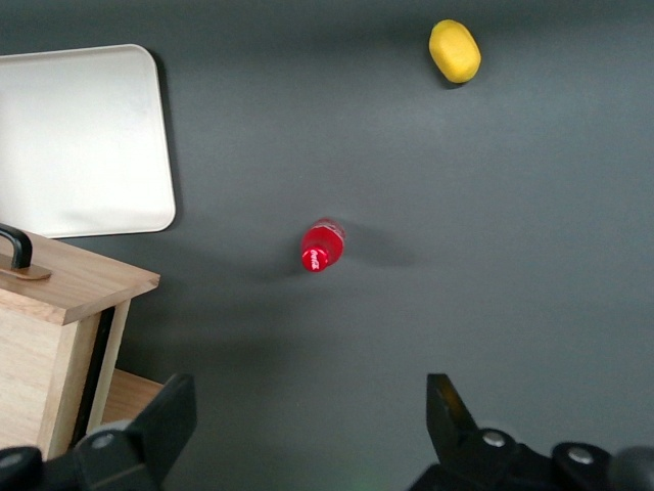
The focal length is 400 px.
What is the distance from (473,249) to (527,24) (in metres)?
0.320

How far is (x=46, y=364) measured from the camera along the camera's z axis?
422 millimetres

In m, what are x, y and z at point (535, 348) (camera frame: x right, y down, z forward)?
(0.321, 0.161, 0.614)

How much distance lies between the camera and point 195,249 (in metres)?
0.614

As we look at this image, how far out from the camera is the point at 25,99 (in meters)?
0.586

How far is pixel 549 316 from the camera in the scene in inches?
23.80

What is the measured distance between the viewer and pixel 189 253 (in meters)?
0.616

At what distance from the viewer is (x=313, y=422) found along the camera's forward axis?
655 millimetres

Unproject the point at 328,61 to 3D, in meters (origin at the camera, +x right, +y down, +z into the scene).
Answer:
(-0.005, -0.262, 0.558)

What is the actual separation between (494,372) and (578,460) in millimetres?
596

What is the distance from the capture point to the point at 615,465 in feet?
0.306

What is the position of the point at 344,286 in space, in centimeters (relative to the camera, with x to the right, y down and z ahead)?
(2.0, 6.4, 61.3)

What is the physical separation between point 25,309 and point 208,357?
36.3 centimetres

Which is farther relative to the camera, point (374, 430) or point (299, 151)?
point (374, 430)

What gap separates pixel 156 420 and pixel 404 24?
0.582m

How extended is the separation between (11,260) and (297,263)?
13.77 inches

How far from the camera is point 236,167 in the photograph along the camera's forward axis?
590mm

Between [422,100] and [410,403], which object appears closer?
[422,100]

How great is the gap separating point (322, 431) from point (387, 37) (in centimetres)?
61.9

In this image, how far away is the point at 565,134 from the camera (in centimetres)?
55.8

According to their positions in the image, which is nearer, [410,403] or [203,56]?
[203,56]
